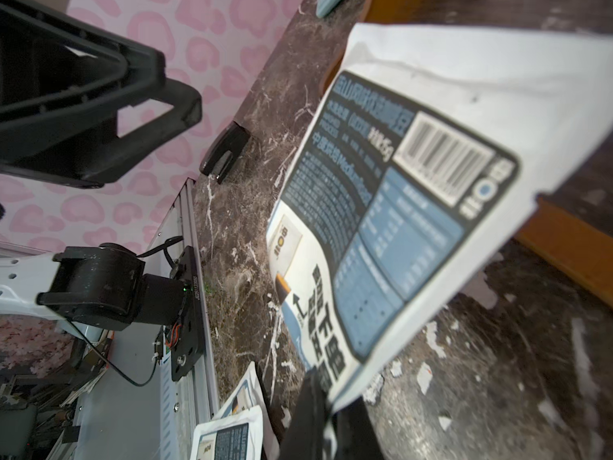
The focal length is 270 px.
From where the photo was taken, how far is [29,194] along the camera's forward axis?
56.9 cm

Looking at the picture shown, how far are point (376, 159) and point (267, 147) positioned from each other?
35.3cm

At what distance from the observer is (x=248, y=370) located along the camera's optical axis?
278mm

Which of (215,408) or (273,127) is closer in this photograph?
(215,408)

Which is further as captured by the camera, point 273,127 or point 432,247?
point 273,127

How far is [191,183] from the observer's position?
25.15 inches

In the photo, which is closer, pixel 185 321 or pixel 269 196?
pixel 269 196

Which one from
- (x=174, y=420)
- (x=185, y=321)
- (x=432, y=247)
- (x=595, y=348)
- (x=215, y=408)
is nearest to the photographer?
(x=432, y=247)

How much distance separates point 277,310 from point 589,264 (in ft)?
0.779

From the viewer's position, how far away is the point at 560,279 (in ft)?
0.415

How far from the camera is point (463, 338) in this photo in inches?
5.89

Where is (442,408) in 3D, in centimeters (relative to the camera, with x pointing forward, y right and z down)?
(14.7, 7.7, 9.4)

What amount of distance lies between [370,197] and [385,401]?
149mm

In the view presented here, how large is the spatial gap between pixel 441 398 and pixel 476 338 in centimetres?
3.8

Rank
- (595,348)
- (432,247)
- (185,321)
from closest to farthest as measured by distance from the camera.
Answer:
1. (432,247)
2. (595,348)
3. (185,321)

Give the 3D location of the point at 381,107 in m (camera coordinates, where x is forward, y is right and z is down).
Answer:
(0.080, 0.023, -0.034)

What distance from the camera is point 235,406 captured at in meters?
0.263

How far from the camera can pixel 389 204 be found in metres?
0.070

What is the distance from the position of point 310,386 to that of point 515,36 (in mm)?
100

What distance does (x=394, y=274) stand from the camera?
0.214 feet

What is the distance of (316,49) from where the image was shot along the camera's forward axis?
15.57 inches

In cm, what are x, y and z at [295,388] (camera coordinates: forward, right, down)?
(22.9, -0.8, 12.5)

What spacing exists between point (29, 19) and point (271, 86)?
399 mm
